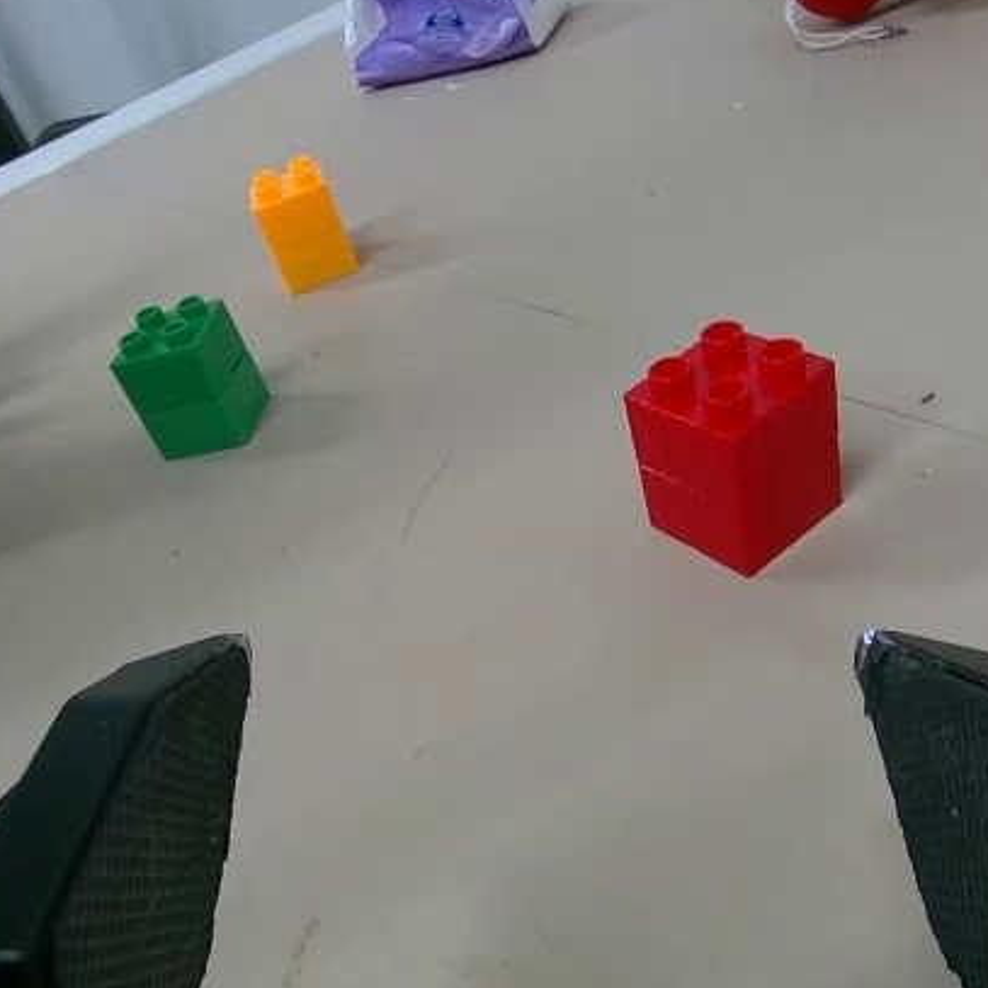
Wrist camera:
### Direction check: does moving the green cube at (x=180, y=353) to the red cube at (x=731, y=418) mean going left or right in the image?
right

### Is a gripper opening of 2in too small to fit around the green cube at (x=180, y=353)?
no

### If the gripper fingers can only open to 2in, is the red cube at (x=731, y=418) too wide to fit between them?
no

